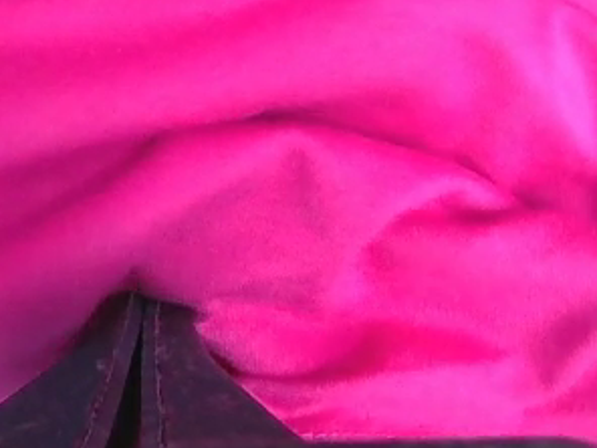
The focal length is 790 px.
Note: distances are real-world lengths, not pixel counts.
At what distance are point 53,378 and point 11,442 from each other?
22 millimetres

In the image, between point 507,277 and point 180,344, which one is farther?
point 507,277

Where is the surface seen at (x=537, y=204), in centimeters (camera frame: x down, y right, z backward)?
(-0.3, 4.1, -14.7)

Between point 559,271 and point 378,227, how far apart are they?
0.114 ft

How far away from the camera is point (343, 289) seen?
0.137 meters

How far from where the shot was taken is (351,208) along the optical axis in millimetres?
131

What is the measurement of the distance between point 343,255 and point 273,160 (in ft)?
0.065

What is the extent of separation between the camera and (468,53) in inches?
5.06

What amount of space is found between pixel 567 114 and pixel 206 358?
7.3 cm

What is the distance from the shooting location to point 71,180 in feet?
0.413

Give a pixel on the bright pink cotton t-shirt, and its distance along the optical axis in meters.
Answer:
(170, 29), 0.120 meters

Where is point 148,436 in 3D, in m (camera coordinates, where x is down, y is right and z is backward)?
(0.022, -0.016, -0.081)

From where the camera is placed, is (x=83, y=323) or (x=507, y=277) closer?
(x=83, y=323)

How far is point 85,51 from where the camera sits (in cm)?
11.8

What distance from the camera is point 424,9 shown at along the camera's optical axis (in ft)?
0.411

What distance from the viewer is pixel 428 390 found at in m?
0.147

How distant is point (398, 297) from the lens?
141 mm

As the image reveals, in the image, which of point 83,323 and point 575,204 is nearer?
point 83,323
